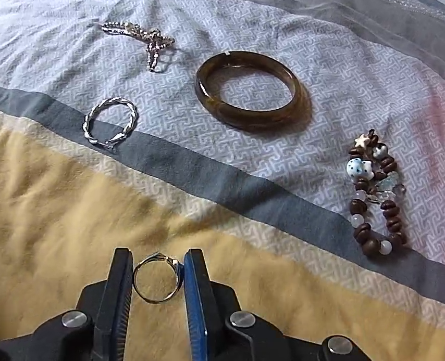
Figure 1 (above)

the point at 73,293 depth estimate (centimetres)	14
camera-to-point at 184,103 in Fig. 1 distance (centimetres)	21
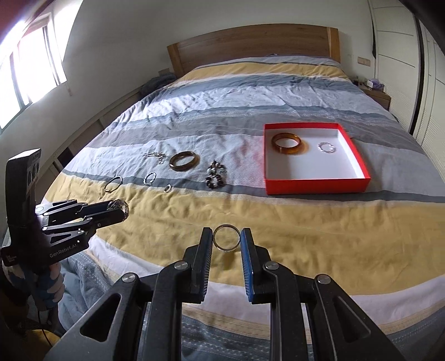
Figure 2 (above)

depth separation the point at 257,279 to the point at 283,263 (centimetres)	15
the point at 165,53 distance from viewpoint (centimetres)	149
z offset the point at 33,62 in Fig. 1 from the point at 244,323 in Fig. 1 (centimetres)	16
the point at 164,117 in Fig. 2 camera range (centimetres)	73
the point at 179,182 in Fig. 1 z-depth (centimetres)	18
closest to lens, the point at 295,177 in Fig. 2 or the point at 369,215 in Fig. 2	point at 369,215 in Fig. 2
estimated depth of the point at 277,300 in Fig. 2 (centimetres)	6
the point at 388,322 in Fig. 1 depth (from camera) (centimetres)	14
